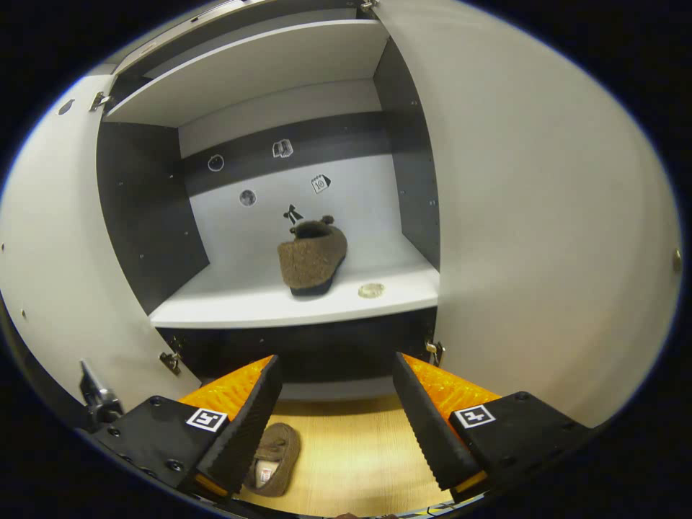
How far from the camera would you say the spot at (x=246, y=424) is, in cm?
Depth: 6.5 cm.
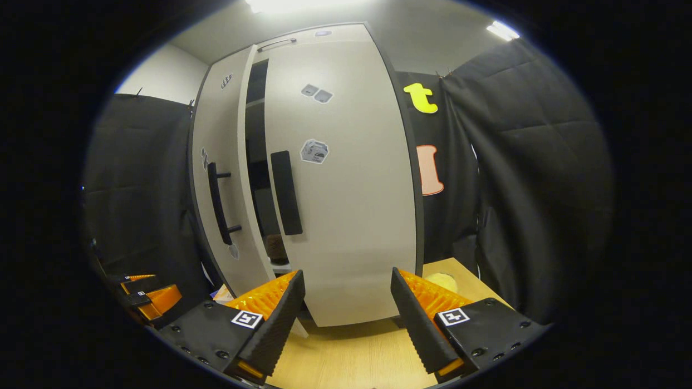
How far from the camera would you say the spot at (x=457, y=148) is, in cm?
Depth: 92.3 cm.
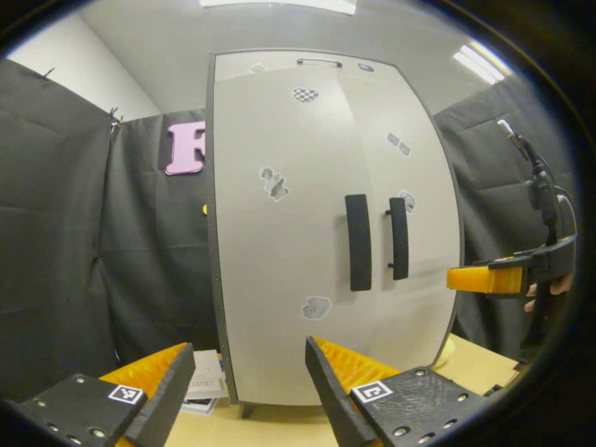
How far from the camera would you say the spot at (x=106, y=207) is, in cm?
Depth: 69.0 cm.
